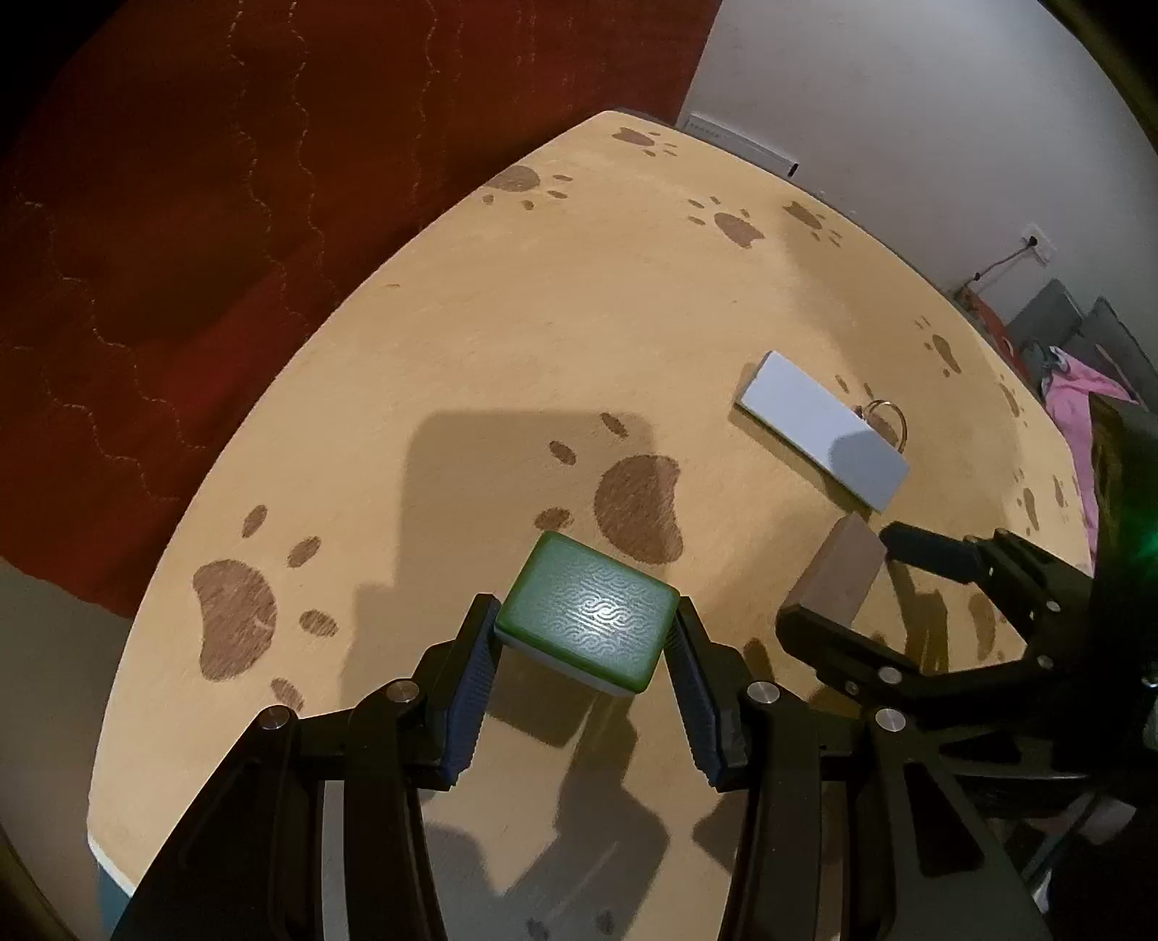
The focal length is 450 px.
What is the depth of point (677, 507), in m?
0.167
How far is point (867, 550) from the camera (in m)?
0.163
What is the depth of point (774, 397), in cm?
17.9
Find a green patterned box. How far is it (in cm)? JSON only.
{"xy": [580, 612], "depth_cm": 10.0}
